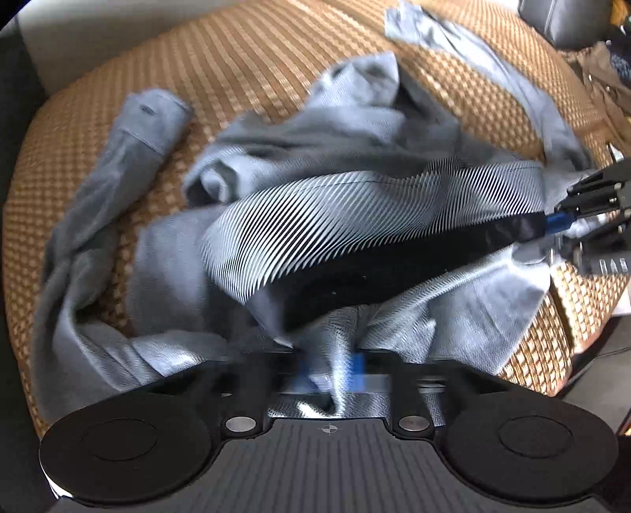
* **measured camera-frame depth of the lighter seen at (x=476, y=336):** no lighter visible
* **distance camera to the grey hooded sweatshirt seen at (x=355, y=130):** 20 centimeters
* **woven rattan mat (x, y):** (x=245, y=59)
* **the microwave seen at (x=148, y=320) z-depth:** no microwave visible
